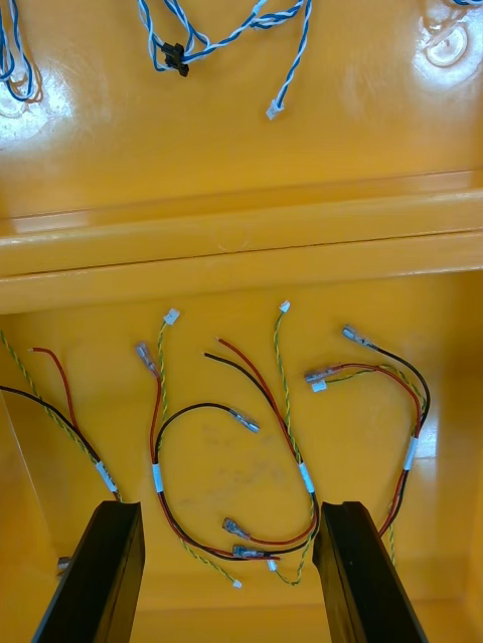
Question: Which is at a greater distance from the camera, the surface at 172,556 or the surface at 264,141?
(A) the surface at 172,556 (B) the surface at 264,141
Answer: (A) the surface at 172,556

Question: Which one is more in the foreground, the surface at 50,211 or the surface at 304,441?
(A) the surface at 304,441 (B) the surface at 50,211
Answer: (B) the surface at 50,211

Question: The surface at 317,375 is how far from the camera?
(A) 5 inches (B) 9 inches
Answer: (B) 9 inches

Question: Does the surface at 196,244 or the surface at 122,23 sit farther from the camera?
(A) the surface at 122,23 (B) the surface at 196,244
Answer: (A) the surface at 122,23

